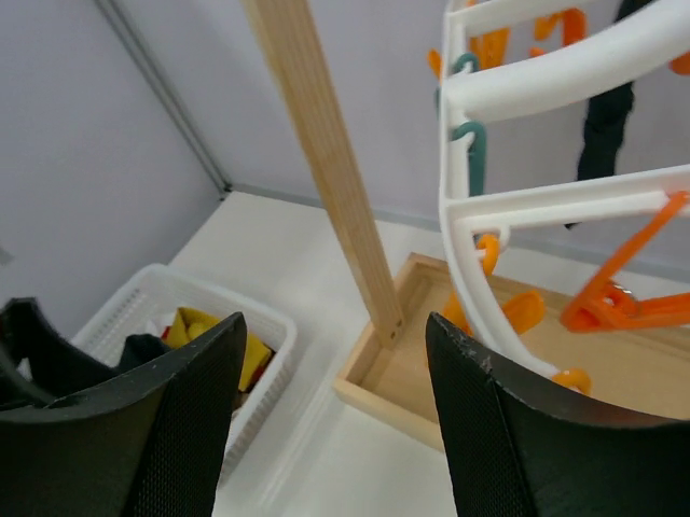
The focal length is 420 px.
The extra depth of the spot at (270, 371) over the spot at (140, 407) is 449 millimetres.
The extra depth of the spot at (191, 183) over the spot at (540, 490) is 889 millimetres.
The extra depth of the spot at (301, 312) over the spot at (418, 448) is 183 millimetres.
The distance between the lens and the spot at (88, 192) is 773 millimetres.
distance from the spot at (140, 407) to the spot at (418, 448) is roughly 503 millimetres
